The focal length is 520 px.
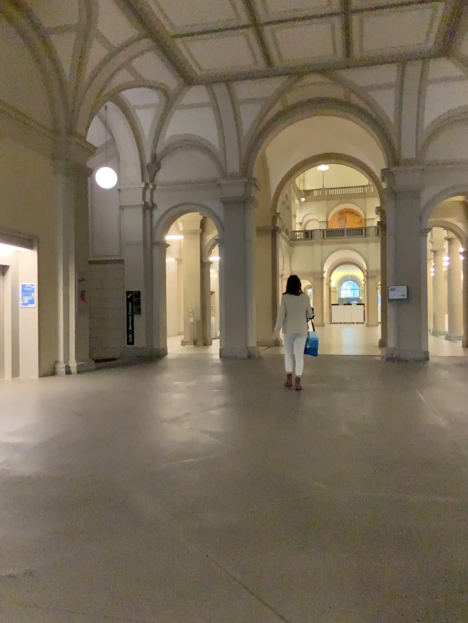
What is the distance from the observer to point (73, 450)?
4.32 meters

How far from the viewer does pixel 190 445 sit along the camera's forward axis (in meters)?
4.43

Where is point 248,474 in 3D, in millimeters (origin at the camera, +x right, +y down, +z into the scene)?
(97, 1168, 3660)

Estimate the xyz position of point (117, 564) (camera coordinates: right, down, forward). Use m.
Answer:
(-0.55, 1.18, 2.39)

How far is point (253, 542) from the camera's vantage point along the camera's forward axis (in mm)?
2600

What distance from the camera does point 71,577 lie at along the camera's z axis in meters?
2.30

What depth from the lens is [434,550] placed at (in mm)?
2514

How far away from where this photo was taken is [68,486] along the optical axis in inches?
136

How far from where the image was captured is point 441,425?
4930 millimetres

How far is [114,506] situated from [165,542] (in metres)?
0.62

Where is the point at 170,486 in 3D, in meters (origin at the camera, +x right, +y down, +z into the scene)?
(-0.43, 1.18, 3.43)

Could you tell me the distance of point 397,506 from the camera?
3.05 meters

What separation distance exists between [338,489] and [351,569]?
3.36 feet

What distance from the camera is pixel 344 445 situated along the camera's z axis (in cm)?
437
